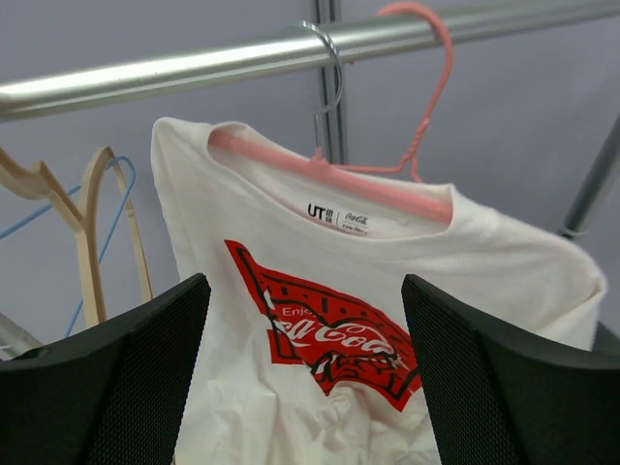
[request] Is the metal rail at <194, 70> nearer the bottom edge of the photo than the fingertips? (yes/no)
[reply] No.
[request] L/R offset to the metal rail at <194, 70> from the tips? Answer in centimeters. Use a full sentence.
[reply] The TCP must translate sideways to align with the metal rail at <194, 70>, by 5.5 cm to the left.
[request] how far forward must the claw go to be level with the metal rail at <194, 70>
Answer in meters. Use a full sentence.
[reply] The metal rail at <194, 70> lies ahead of the gripper tips, along the gripper axis, by 0.096 m.
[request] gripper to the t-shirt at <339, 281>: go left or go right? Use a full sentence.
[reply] Compared with the jaws, the t-shirt at <339, 281> is off to the right.
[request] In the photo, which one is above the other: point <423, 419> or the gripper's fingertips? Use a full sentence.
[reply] In the photo, the gripper's fingertips are above point <423, 419>.
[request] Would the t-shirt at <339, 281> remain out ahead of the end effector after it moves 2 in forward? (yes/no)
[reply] Yes
